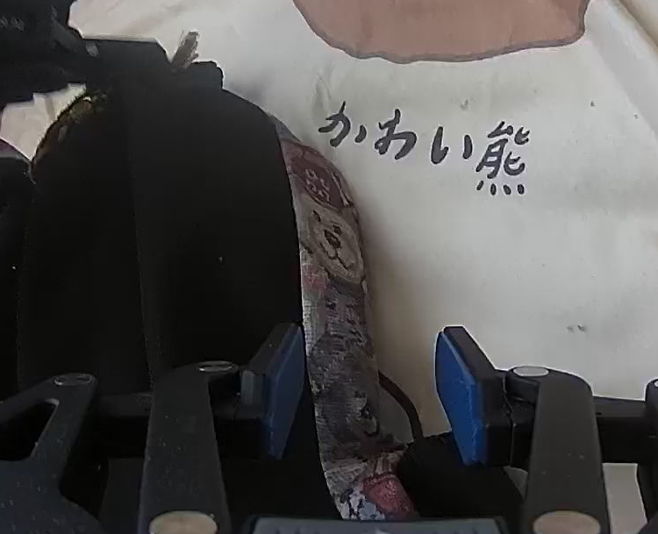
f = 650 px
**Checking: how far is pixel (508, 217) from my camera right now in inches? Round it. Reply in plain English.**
Around 8 inches.

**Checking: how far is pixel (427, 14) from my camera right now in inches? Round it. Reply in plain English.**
Around 10 inches.

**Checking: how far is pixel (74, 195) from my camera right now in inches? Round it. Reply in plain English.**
Around 10 inches.

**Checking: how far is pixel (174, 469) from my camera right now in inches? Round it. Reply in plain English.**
Around 3 inches.

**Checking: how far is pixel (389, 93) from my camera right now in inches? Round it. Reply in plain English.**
Around 10 inches.

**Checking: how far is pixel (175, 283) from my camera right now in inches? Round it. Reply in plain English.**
Around 8 inches.

